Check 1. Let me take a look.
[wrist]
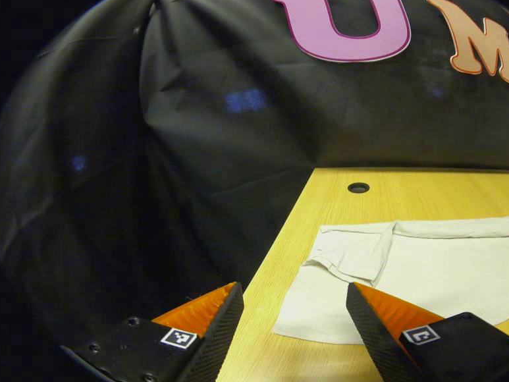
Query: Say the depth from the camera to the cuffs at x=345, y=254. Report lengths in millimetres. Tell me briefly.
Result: Close to 267 mm.
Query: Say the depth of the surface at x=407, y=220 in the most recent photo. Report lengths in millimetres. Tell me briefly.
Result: 299 mm or so.
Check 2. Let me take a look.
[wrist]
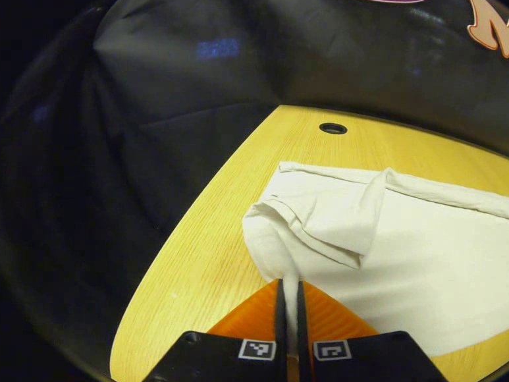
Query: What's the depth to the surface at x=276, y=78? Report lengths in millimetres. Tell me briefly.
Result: Looks like 426 mm.
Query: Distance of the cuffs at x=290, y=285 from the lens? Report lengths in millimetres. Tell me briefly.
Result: It's about 127 mm away.
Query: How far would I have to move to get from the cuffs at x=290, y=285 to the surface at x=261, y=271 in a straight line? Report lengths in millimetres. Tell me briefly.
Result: Roughly 30 mm.
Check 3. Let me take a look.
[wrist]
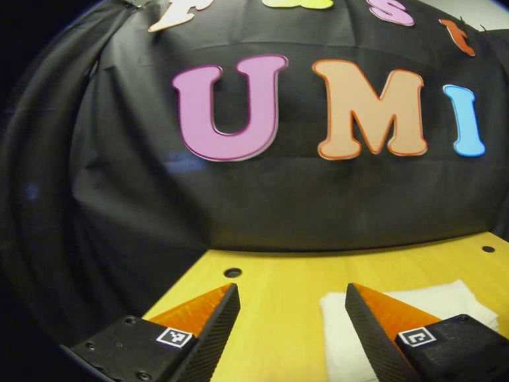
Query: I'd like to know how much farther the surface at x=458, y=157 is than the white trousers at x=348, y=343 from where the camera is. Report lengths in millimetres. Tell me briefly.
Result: 199 mm more distance.
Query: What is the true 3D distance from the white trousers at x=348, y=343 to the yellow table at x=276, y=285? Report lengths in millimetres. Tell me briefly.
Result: About 257 mm, straight-line.
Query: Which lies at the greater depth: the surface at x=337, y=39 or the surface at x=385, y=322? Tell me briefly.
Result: Farther: the surface at x=337, y=39
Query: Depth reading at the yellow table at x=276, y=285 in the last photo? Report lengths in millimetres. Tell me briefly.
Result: About 470 mm from the camera.
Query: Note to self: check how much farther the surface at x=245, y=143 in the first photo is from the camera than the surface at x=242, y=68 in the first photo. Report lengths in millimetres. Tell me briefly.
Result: The gap is 118 mm.
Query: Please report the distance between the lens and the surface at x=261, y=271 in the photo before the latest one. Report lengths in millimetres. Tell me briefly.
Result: It's 151 mm away.
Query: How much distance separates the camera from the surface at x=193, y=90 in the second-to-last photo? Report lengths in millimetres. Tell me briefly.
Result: 429 mm, roughly.
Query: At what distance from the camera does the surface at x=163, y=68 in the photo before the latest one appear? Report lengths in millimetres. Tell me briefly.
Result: 371 mm from the camera.
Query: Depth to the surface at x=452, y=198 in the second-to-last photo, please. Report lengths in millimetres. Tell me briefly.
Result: Approximately 181 mm.
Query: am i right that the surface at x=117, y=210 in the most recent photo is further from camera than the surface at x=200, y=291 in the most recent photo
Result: Yes.
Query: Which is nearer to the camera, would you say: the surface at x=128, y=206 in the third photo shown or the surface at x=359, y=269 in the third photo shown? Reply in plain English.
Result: Looks like the surface at x=359, y=269 in the third photo shown.
